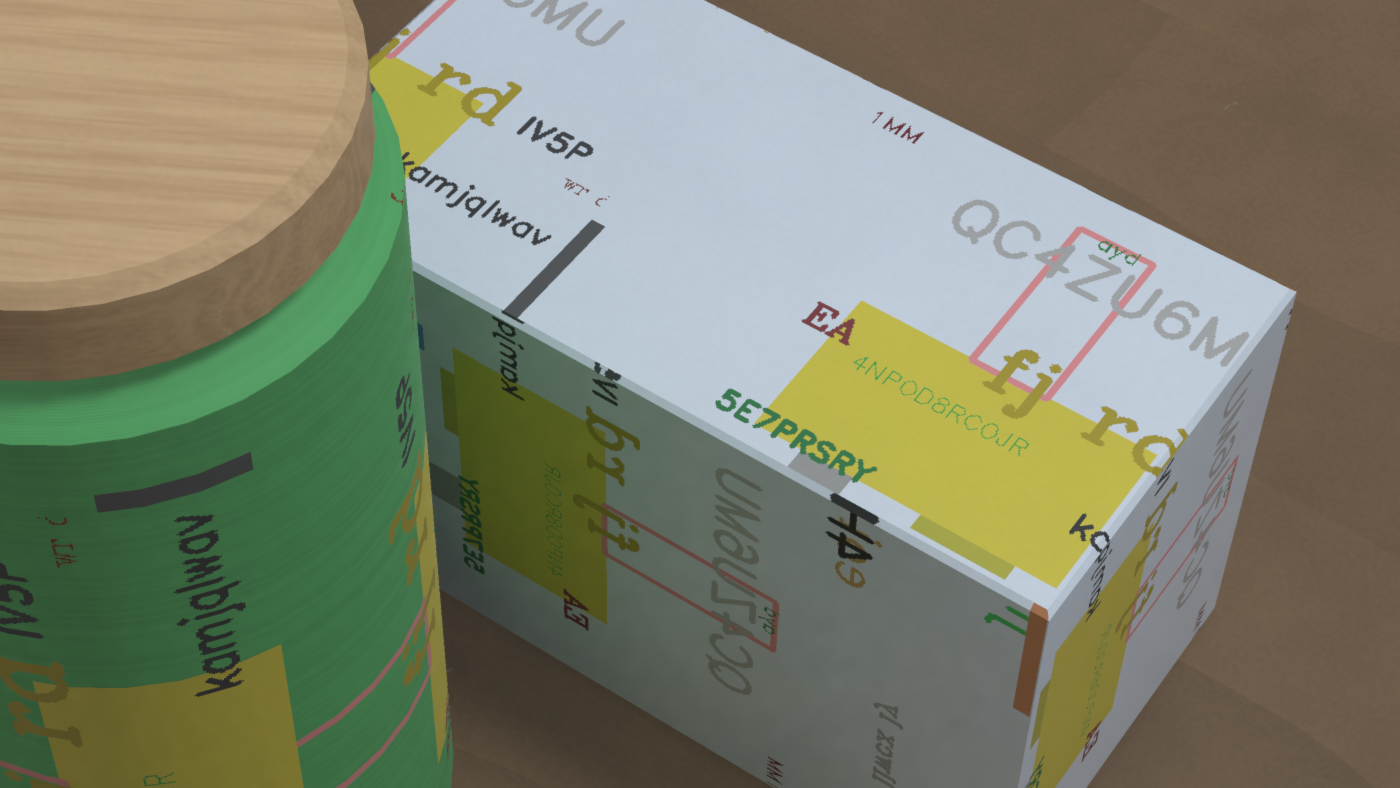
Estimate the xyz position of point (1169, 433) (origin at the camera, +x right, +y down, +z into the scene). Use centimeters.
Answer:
(5.9, 0.5, 38.2)

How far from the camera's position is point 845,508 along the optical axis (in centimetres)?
37.5

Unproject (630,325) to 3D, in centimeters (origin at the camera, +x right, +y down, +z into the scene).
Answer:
(-0.9, -0.9, 39.2)

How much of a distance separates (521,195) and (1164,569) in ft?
0.327

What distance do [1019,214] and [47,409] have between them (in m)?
0.146

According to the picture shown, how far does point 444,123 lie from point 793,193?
0.160 feet

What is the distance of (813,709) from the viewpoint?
0.412m

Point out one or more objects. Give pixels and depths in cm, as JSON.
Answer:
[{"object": "box", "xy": [810, 397], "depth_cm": 38.5}]

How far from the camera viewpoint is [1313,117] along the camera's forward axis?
520 mm

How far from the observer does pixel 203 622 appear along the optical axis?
0.342 metres

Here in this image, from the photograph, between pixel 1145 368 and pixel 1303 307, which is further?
pixel 1303 307

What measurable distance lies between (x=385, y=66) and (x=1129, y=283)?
0.107 m

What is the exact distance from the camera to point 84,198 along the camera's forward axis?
307 mm

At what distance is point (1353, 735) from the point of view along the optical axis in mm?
442

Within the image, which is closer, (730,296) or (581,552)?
(730,296)

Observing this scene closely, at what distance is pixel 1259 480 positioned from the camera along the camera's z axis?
47.1cm

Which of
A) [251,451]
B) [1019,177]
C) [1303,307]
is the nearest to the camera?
[251,451]

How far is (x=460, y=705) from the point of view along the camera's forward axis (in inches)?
17.40
